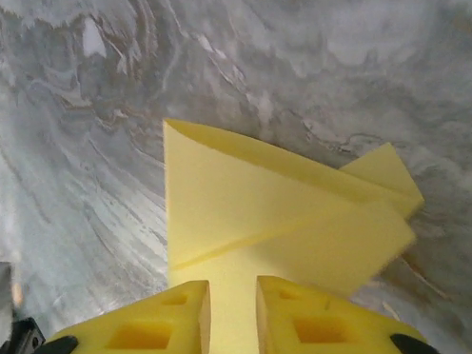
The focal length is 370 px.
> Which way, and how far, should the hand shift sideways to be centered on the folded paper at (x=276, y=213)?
That's 14 millimetres right.
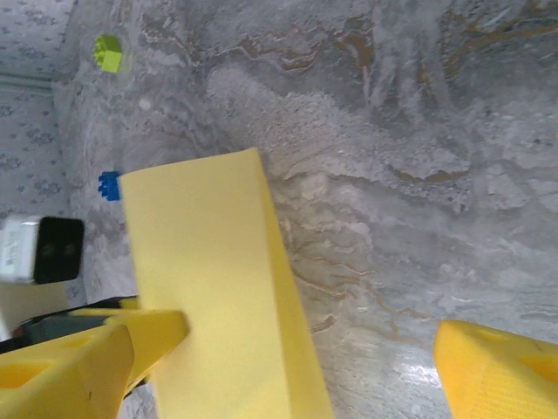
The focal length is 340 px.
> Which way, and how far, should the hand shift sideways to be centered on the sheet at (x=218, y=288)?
That's 34 millimetres left.
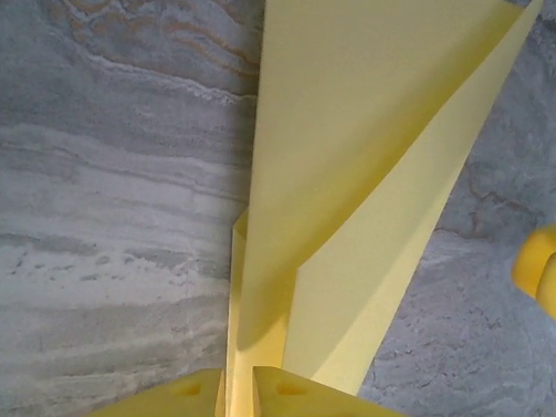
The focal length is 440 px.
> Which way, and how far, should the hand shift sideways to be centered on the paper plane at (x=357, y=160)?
That's 32 millimetres right.
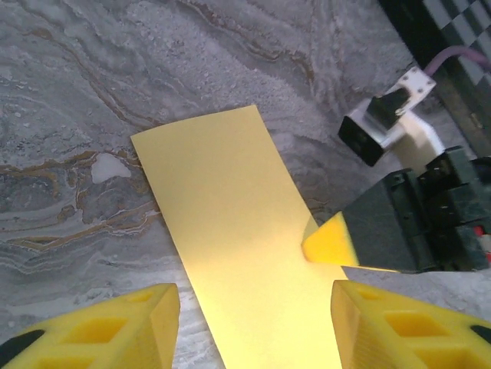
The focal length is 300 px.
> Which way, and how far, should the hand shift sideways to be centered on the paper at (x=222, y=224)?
That's 21 millimetres left.
